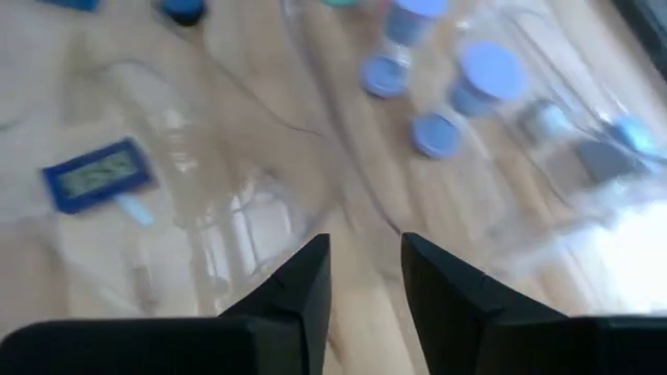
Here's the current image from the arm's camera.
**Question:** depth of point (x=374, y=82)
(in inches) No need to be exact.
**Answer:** Approximately 12in.

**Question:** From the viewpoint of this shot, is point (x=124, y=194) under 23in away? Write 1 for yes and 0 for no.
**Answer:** 1

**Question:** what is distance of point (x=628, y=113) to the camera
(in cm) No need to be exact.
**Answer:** About 37cm from the camera.

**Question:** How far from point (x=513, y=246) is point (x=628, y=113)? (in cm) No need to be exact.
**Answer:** Roughly 23cm in a straight line.

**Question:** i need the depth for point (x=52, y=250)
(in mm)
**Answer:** About 239mm from the camera.

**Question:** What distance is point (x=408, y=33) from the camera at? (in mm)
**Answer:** About 246mm from the camera.

